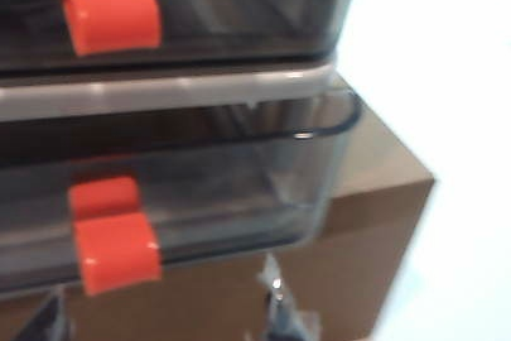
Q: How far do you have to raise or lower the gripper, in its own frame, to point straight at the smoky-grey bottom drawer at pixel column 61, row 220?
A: Move the gripper 0.021 m down.
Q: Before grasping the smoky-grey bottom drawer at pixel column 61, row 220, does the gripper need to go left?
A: Yes
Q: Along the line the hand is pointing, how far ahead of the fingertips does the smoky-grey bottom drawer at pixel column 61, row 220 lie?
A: That'd be 0.046 m.
